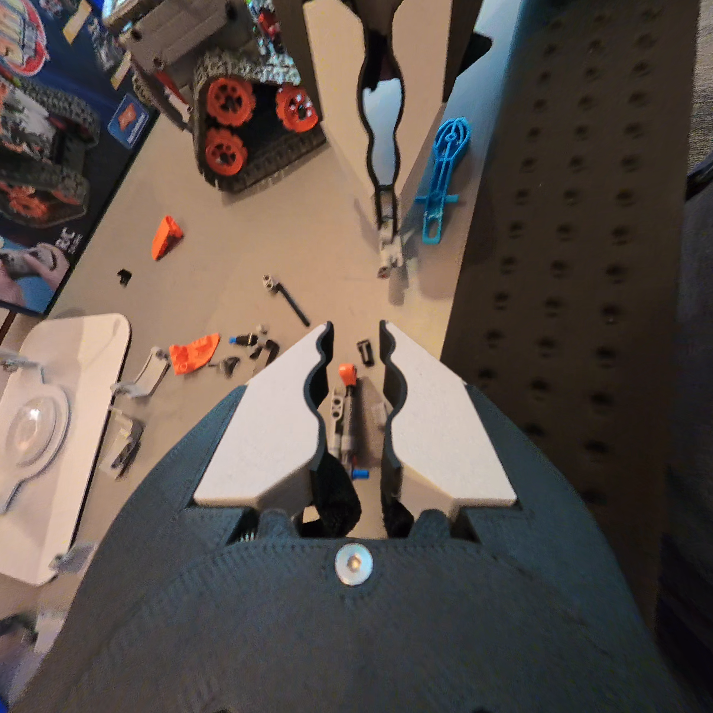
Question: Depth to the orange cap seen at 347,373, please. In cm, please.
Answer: 17.8 cm

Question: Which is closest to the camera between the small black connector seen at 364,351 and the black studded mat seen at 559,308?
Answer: the black studded mat

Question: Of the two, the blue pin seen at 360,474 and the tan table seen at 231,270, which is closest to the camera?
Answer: the blue pin

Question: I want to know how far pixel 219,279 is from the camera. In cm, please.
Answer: 26.4 cm

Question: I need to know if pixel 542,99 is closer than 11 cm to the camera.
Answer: no

